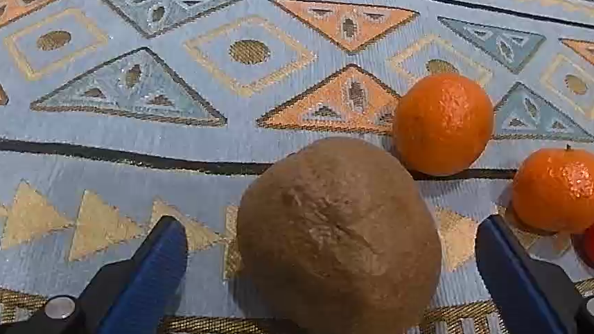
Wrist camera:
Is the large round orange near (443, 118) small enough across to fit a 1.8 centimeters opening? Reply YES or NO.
NO
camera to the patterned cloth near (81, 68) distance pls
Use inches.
approx. 6.8 inches
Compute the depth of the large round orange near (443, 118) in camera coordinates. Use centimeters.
approx. 15.6 centimeters
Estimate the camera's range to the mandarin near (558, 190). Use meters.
approx. 0.145 meters
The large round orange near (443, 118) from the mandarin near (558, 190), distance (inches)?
approx. 2.1 inches
